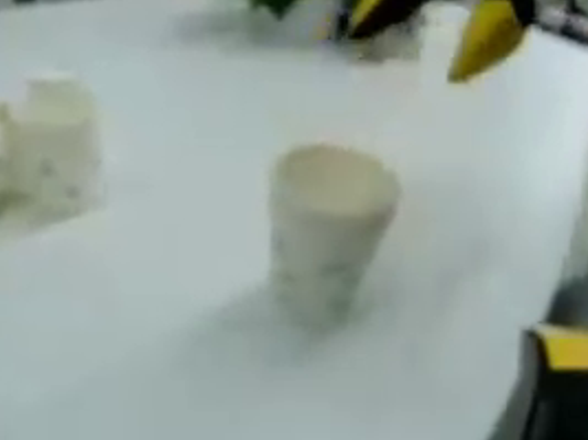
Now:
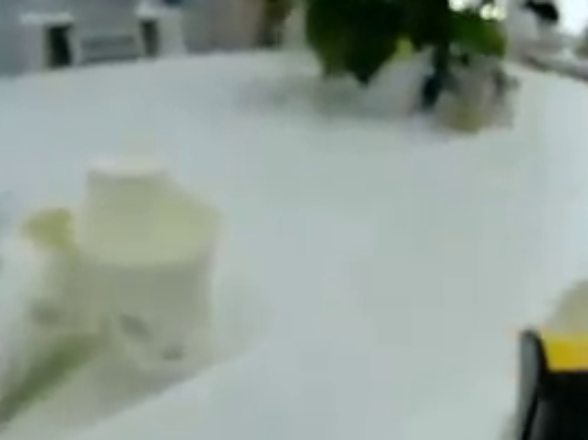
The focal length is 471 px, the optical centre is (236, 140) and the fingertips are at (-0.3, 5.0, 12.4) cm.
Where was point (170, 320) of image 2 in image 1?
[69, 164]
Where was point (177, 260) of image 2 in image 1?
[74, 123]
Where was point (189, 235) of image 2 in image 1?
[83, 111]
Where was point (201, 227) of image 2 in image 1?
[91, 105]
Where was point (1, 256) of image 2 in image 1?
out of view
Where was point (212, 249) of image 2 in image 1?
[97, 119]
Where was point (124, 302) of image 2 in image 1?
[41, 153]
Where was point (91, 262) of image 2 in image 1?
[22, 129]
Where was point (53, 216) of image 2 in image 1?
[1, 105]
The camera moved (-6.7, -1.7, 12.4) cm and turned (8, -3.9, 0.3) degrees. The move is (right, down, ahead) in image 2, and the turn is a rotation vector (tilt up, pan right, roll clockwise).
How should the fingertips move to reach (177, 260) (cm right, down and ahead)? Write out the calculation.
Match in image 1: (74, 123)
Lens distortion: too large to triangulate
Depth by eye: about 19.2 cm
Right of the camera: about -2.5 cm
Down from the camera: about 5.1 cm
Offset = (right, down, depth) - fingertips = (-2.5, 5.1, 19.2) - (-0.3, 5.0, 12.4) = (-2.2, 0.1, 6.8) cm
Would the fingertips close on that exact spot? no
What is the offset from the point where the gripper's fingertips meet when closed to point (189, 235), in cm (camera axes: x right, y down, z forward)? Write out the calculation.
Match in image 1: (83, 111)
Lens distortion: too large to triangulate
Depth by eye: about 21.4 cm
Right of the camera = (x - centre x) * depth / focal length = (189 - 236) * 21.4 / 471 = -2.1 cm
Down from the camera = (y - centre y) * depth / focal length = (235 - 140) * 21.4 / 471 = 4.3 cm
Offset = (right, down, depth) - fingertips = (-2.1, 4.3, 21.4) - (-0.3, 5.0, 12.4) = (-1.8, -0.7, 9.0) cm
Would the fingertips close on that exact spot? no
